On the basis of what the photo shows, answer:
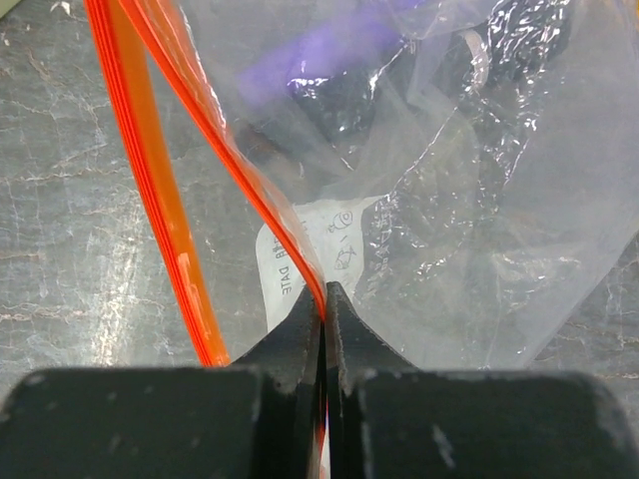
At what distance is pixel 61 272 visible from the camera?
0.275 m

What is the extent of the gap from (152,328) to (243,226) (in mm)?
89

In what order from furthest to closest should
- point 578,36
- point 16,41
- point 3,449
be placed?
point 578,36 > point 16,41 > point 3,449

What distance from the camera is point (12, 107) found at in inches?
10.68

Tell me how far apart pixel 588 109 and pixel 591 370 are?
0.193m

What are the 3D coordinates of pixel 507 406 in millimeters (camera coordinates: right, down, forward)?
(14, 12, 32)

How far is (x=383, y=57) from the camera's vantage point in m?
0.288

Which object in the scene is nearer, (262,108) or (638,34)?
(262,108)

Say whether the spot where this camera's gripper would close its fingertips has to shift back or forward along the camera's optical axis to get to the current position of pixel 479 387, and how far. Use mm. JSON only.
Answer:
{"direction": "back", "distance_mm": 117}

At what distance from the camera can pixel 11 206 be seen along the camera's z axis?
0.892 feet

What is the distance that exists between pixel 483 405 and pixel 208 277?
267 millimetres

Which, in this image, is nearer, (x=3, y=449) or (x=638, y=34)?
(x=3, y=449)

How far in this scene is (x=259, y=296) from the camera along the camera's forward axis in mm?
288

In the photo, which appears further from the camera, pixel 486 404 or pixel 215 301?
pixel 215 301

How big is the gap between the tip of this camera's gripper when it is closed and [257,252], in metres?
0.144

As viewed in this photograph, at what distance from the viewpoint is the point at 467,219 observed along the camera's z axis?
0.303 metres

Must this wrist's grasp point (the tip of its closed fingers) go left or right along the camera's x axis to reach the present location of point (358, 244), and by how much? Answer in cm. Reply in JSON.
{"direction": "right", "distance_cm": 2.6}

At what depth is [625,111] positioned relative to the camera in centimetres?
31.2

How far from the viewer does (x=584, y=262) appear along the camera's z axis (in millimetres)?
313

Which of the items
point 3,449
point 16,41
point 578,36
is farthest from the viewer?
point 578,36

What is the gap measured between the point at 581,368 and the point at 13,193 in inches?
16.02

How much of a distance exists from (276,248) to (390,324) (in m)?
0.095

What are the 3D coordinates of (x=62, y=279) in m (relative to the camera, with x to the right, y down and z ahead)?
(-0.163, 0.026, 0.275)

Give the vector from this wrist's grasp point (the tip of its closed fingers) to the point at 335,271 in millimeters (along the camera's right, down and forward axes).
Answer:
(10, 5, 142)

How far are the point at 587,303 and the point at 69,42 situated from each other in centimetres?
39.7

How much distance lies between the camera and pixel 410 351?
30.0 cm

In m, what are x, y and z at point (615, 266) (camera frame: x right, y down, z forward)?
(0.220, 0.021, 0.314)
